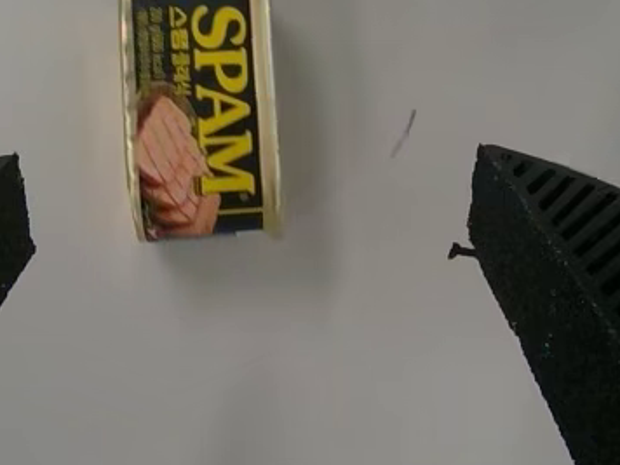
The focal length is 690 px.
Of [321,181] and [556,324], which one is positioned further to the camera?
[321,181]

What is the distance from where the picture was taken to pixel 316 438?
28.2 centimetres

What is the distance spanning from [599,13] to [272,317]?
200 millimetres

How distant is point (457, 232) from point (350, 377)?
0.246 ft

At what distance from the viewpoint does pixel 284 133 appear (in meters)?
0.281

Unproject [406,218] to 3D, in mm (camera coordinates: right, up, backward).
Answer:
(40, 6, -289)

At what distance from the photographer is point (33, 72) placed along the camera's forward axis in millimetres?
265

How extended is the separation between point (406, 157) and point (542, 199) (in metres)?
0.193

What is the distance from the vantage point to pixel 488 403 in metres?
0.295

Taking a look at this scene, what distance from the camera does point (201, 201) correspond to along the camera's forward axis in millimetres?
226

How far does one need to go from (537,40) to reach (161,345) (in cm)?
20.7

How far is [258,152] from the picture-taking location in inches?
8.94

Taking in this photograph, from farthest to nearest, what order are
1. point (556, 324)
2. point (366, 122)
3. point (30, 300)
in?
point (366, 122) → point (30, 300) → point (556, 324)

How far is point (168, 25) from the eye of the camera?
8.79 inches

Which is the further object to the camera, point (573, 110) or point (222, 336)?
point (573, 110)

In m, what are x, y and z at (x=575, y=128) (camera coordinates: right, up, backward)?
(0.118, 0.047, -0.303)

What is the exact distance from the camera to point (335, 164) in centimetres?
28.5

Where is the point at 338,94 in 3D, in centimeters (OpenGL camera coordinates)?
(1.2, 5.8, -28.5)

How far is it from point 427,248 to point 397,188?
28 mm

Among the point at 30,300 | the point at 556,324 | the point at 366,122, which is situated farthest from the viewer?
the point at 366,122

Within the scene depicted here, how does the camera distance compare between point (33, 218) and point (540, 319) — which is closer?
point (540, 319)

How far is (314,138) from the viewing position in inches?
11.16
